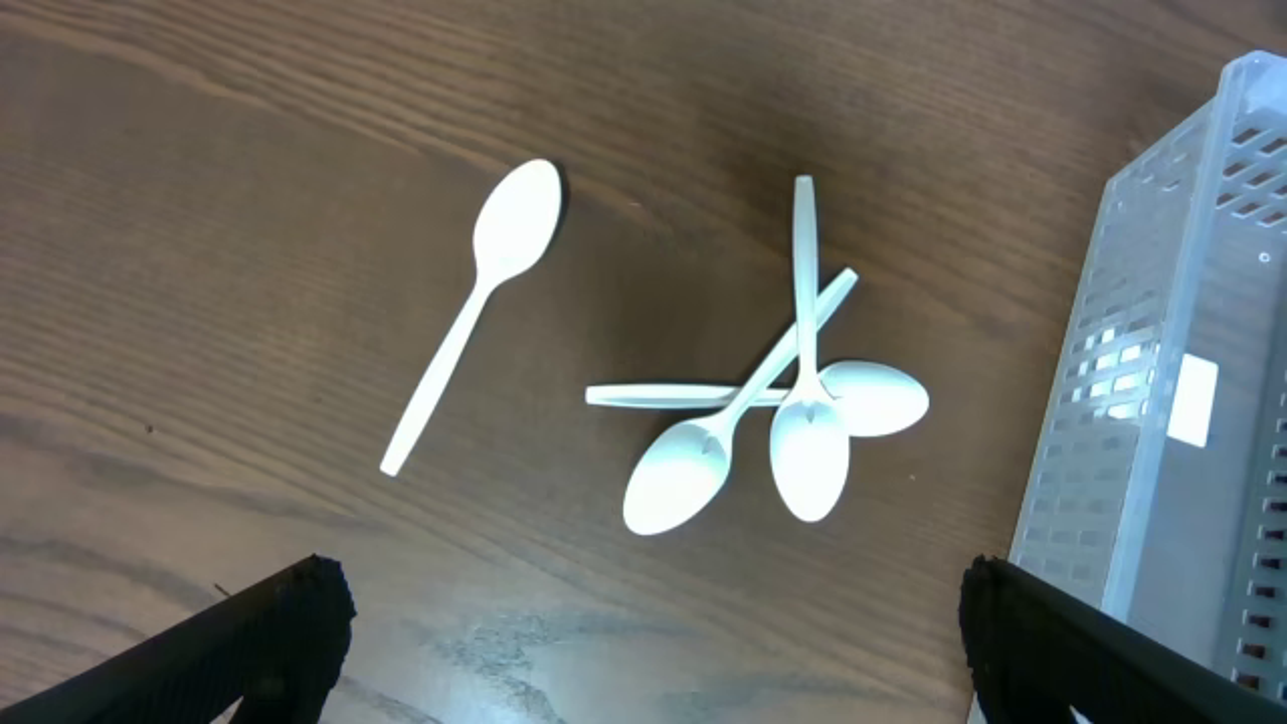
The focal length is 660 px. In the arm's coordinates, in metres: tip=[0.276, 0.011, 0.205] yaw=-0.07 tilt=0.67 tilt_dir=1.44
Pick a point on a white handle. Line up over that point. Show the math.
White handle: at (439, 371)
Spot straight below the gripper: (620, 532)
Offset right in the image: about -0.090 m
Offset up in the image: about 0.075 m
Image right, in the arm's axes = (cos(yaw), sin(yaw)) = (cos(-0.07), sin(-0.07)) = (0.998, -0.070)
Image up, in the arm's axes = (-sin(yaw), cos(yaw)) = (0.070, 0.998)
Move = offset right * image right + offset up * image up = -0.090 * (0.998, -0.070) + 0.075 * (0.070, 0.998) = (-0.085, 0.081) m
Goal = tip + move = (0.276, 0.011) + (-0.085, 0.081) = (0.191, 0.092) m
Distance to move = sqrt((-0.085)^2 + 0.081^2) = 0.117 m
Lined up to begin with (within 0.02 m)? 0.117 >= 0.02, so no
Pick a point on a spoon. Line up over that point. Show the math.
Spoon: at (519, 212)
Spot straight below the gripper: (620, 532)
Offset right in the image: about -0.053 m
Offset up in the image: about 0.154 m
Image right, in the arm's axes = (cos(yaw), sin(yaw)) = (cos(-0.07), sin(-0.07)) = (0.998, -0.070)
Image up, in the arm's axes = (-sin(yaw), cos(yaw)) = (0.070, 0.998)
Move = offset right * image right + offset up * image up = -0.053 * (0.998, -0.070) + 0.154 * (0.070, 0.998) = (-0.042, 0.157) m
Goal = tip + move = (0.276, 0.011) + (-0.042, 0.157) = (0.234, 0.168) m
Distance to move = sqrt((-0.042)^2 + 0.157^2) = 0.163 m
Lined up to begin with (within 0.02 m)? 0.163 >= 0.02, so no
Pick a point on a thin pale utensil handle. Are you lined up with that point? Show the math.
Thin pale utensil handle: at (837, 290)
Spot straight below the gripper: (620, 532)
Offset right in the image: about 0.107 m
Offset up in the image: about 0.120 m
Image right, in the arm's axes = (cos(yaw), sin(yaw)) = (cos(-0.07), sin(-0.07)) = (0.998, -0.070)
Image up, in the arm's axes = (-sin(yaw), cos(yaw)) = (0.070, 0.998)
Move = offset right * image right + offset up * image up = 0.107 * (0.998, -0.070) + 0.120 * (0.070, 0.998) = (0.115, 0.112) m
Goal = tip + move = (0.276, 0.011) + (0.115, 0.112) = (0.391, 0.123) m
Distance to move = sqrt(0.115^2 + 0.112^2) = 0.161 m
Lined up (within 0.02 m)? 0.161 >= 0.02, so no
